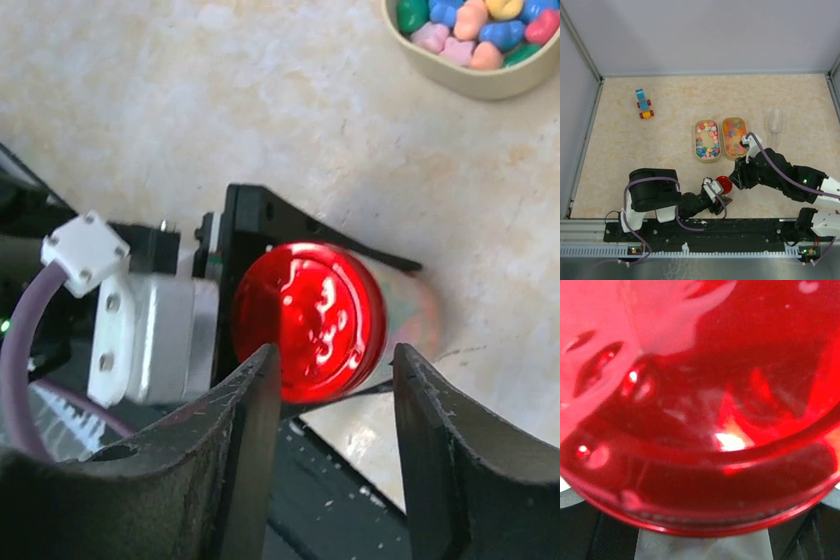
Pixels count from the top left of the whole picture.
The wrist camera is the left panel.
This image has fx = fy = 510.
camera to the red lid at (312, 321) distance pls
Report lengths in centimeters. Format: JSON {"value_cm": 19.2}
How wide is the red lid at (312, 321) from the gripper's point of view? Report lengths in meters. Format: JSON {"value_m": 0.062}
